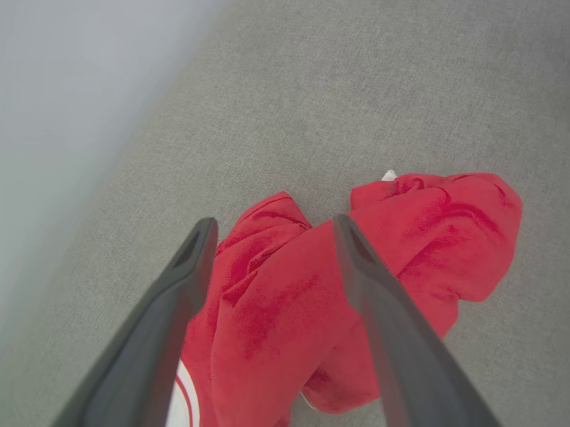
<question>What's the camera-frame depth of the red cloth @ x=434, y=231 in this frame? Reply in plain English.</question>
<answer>The red cloth @ x=434, y=231 lies at roughly 184 millimetres from the camera.</answer>
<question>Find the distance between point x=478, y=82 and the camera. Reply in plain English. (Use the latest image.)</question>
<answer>The depth of point x=478, y=82 is 268 millimetres.</answer>
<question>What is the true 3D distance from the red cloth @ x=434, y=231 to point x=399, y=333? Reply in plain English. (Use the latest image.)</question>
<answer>Going straight from the red cloth @ x=434, y=231 to point x=399, y=333 covers 139 millimetres.</answer>
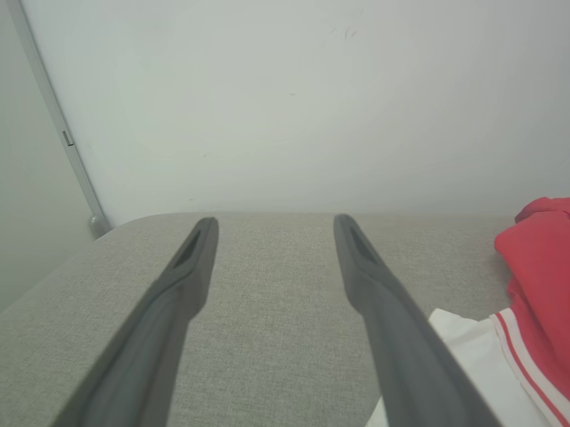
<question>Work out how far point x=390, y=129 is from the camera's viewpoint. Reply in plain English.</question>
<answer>Point x=390, y=129 has a depth from the camera of 553 millimetres.</answer>
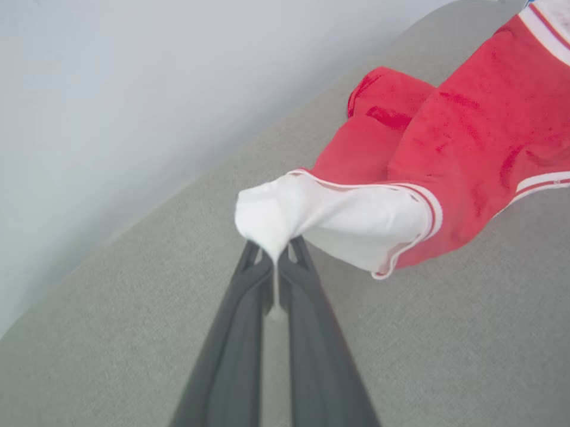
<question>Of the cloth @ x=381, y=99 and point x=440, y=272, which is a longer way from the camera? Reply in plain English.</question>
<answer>When the cloth @ x=381, y=99 and point x=440, y=272 are compared by camera distance, the farther is the cloth @ x=381, y=99.</answer>
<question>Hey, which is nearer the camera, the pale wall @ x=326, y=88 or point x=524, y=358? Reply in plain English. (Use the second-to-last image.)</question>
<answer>In the comparison between the pale wall @ x=326, y=88 and point x=524, y=358, the closer to the camera is point x=524, y=358.</answer>
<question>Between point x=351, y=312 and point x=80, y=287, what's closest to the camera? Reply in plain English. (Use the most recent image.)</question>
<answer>Between point x=80, y=287 and point x=351, y=312, the nearer to the camera turns out to be point x=351, y=312.</answer>
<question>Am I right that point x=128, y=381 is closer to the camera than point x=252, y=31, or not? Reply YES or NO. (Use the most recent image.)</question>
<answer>YES</answer>
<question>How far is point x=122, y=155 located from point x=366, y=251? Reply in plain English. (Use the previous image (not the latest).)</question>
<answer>The distance of point x=122, y=155 from point x=366, y=251 is about 769 millimetres.</answer>
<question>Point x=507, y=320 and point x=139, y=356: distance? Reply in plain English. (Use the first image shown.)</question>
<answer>The Euclidean distance from point x=507, y=320 to point x=139, y=356 measures 262 millimetres.</answer>
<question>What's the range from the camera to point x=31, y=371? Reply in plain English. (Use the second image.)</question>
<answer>The camera sees point x=31, y=371 at a depth of 250 millimetres.</answer>
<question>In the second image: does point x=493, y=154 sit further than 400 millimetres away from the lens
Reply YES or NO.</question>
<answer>YES</answer>
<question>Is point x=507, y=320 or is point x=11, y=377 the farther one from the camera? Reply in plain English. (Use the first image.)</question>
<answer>Ranking point x=507, y=320 and point x=11, y=377 by depth, the farther comes out as point x=11, y=377.</answer>
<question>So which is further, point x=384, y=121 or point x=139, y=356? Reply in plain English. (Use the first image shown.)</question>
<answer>Between point x=384, y=121 and point x=139, y=356, the object deeper in the scene is point x=384, y=121.</answer>
